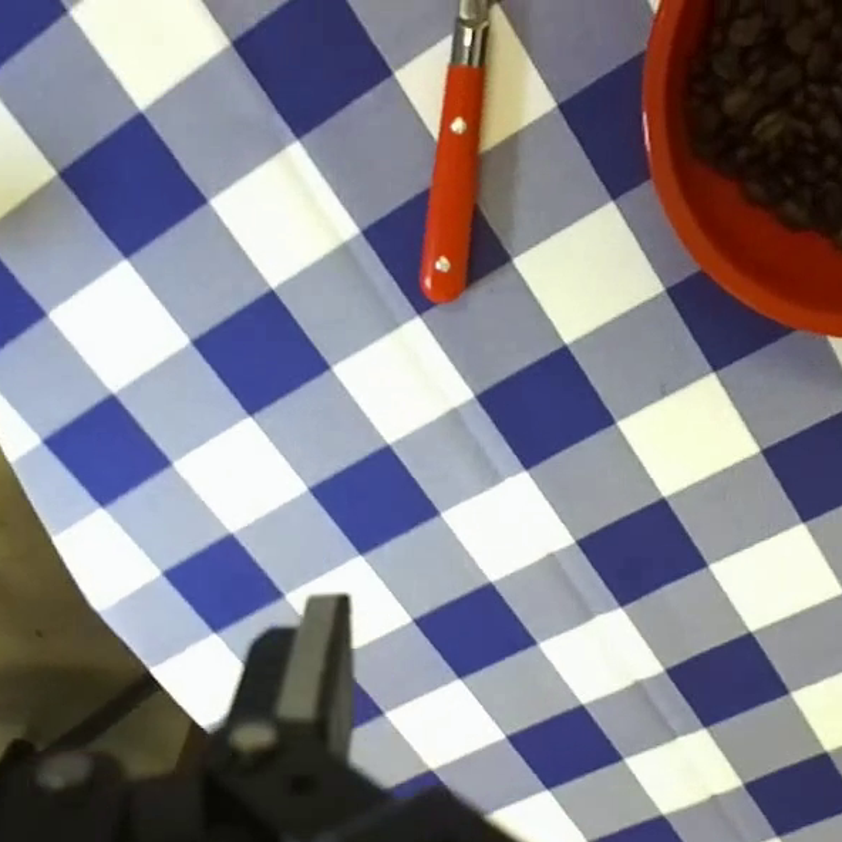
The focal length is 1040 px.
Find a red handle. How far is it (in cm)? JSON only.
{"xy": [458, 130], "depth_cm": 37.9}
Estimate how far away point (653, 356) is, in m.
0.425
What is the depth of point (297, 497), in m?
0.471
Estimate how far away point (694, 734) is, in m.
0.518
